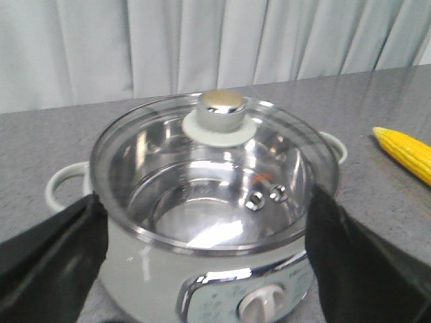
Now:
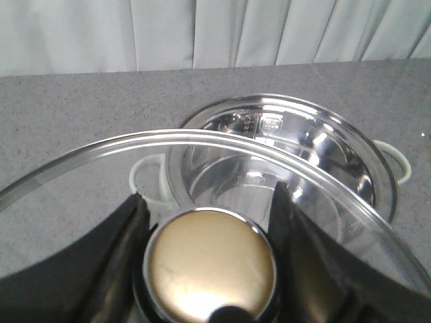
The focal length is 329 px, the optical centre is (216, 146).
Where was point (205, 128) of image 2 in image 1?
[137, 137]
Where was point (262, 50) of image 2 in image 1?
[202, 75]
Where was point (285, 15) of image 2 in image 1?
[218, 40]
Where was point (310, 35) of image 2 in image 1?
[245, 58]
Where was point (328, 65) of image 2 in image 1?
[267, 86]
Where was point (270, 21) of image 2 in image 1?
[204, 47]
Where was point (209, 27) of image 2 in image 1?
[144, 56]
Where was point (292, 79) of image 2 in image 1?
hidden
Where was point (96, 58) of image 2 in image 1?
[28, 95]
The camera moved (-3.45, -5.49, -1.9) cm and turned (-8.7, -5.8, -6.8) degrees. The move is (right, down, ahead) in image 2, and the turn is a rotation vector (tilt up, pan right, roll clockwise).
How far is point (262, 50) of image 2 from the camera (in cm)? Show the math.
Match in image 1: (202, 75)
Lens distortion: small
Without the rotation = (202, 75) rotated by (8.7, 5.8, 6.8) degrees = (247, 21)
Shift in y = 21 - 50 = -29 px
Pixels from centre = 21 - 146 = -125 px
Depth = (focal length * move down - pixels from centre * move ahead) / shift = (329 * (-5.49) - (-125) * (-1.9)) / (-29) = (-1806.21 - 237.5) / (-29) = -2043.71 / (-29) = 70.5 cm
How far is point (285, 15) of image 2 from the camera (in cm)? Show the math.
Match in image 1: (218, 40)
Lens distortion: small
Without the rotation = (218, 40) rotated by (8.7, 5.8, 6.8) degrees = (269, -16)
Shift in y = -16 - 15 = -31 px
Pixels from centre = -16 - 146 = -162 px
Depth = (focal length * move down - pixels from centre * move ahead) / shift = (329 * (-5.49) - (-162) * (-1.9)) / (-31) = (-1806.21 - 307.8) / (-31) = -2114.01 / (-31) = 68.2 cm
